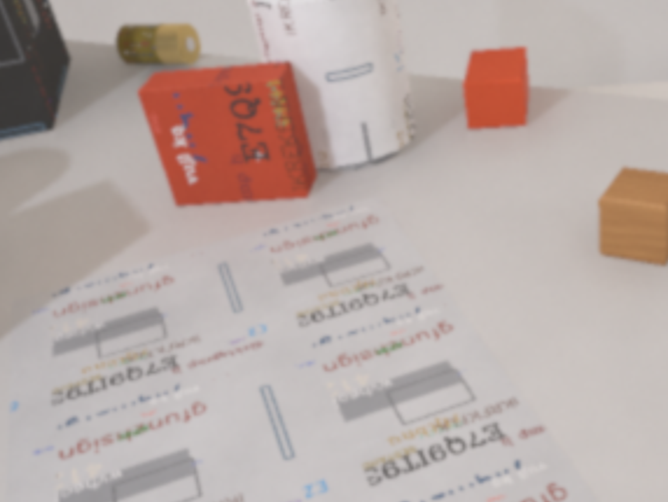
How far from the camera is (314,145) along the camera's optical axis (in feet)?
1.88

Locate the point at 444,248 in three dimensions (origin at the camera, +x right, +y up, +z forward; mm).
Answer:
(59, 1, 482)

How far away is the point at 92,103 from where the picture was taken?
0.77 meters

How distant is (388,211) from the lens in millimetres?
528

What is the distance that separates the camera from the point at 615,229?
0.43 metres

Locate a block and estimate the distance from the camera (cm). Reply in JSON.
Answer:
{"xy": [496, 87], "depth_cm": 58.2}

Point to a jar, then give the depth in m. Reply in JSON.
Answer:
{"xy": [335, 40], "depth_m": 0.534}

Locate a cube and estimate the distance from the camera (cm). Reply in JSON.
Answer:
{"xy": [643, 215], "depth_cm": 42.1}

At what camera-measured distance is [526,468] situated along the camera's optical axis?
33.6cm

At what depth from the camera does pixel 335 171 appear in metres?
0.58

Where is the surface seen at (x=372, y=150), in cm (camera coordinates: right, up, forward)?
(2.5, 6.2, 57.1)

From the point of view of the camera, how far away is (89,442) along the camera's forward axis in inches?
15.85

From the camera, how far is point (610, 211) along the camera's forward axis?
0.43 m

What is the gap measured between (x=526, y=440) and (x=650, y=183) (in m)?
0.16
